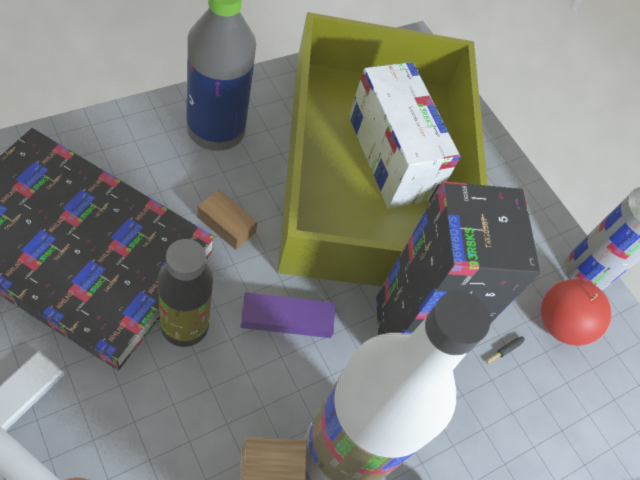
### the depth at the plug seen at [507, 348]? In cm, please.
67.9 centimetres

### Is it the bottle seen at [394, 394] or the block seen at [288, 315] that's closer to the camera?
the bottle

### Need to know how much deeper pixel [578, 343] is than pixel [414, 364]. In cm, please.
28.7 centimetres

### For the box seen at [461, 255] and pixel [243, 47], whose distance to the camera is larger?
pixel [243, 47]

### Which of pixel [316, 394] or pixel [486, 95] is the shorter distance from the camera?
pixel [316, 394]

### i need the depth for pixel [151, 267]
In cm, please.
63.6 centimetres

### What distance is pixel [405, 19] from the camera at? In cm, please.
221.7 centimetres

